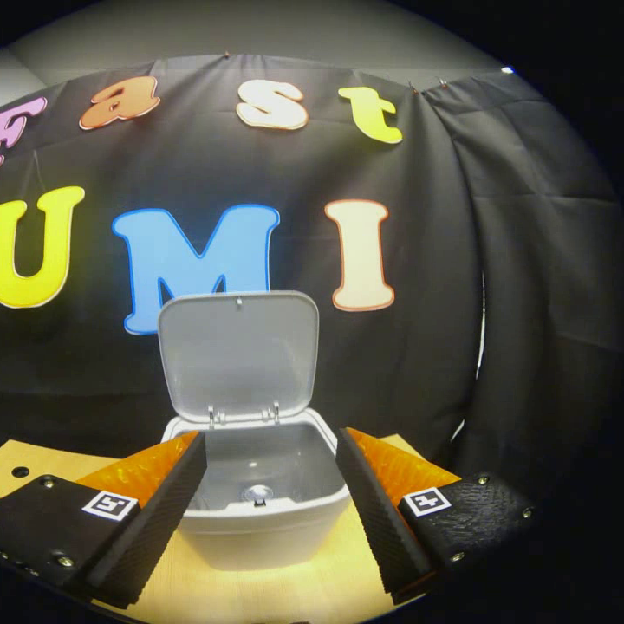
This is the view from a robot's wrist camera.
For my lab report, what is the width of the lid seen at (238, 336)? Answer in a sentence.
That'd be about 19.4 cm.
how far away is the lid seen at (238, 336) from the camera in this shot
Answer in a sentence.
The lid seen at (238, 336) sits about 32.4 cm away.
